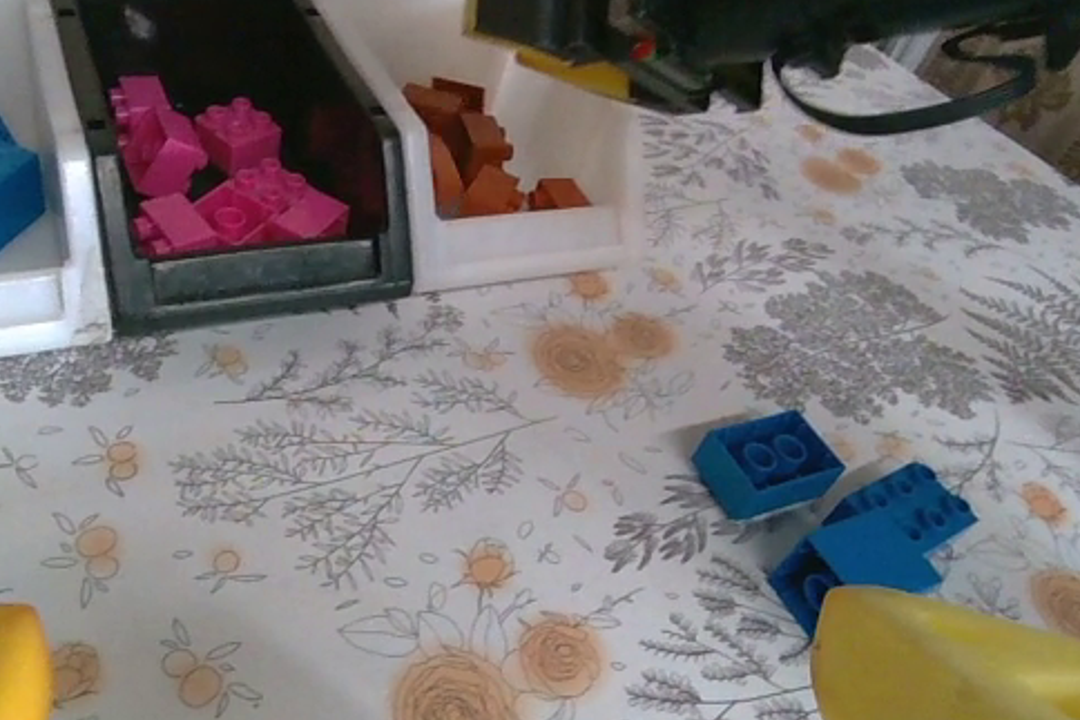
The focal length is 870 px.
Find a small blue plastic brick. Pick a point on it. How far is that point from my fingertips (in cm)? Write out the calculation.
Where the fingertips would meet: at (430, 640), depth ≈ 9.4 cm
Small blue plastic brick: at (766, 466), depth ≈ 34.4 cm
Ahead = object depth - fingertip depth = 34.4 - 9.4 = 25.0 cm
Right of the fingertips ≈ 13.8 cm
Down from the fingertips ≈ 2.3 cm
Total distance = √(ahead² + right² + down²) = √(25.0² + 13.8² + 2.3²) = 28.6 cm
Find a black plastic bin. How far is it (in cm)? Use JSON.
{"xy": [219, 41], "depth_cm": 43.7}
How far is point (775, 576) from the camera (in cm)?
32.0
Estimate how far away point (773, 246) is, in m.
0.490
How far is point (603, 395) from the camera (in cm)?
37.8
